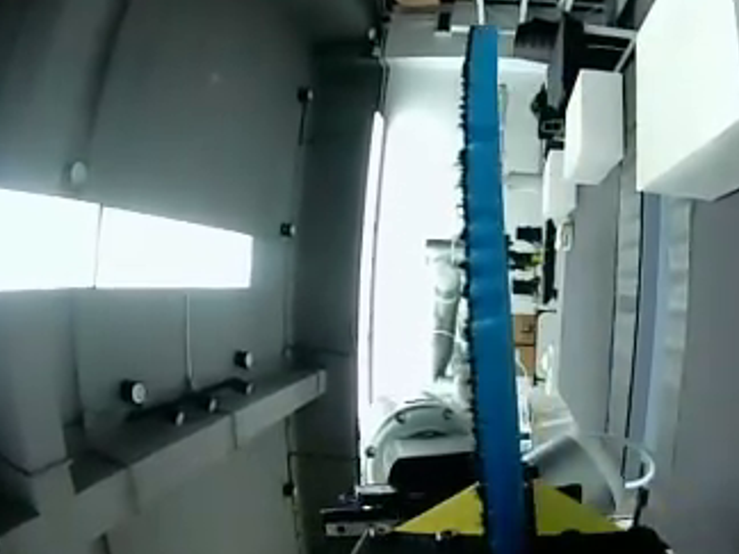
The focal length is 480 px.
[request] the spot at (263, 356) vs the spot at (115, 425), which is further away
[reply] The spot at (263, 356).
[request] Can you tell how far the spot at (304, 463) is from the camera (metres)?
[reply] Approx. 4.95 metres.
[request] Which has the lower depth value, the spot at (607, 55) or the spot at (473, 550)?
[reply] The spot at (473, 550).
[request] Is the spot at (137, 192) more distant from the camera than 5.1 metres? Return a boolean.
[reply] False
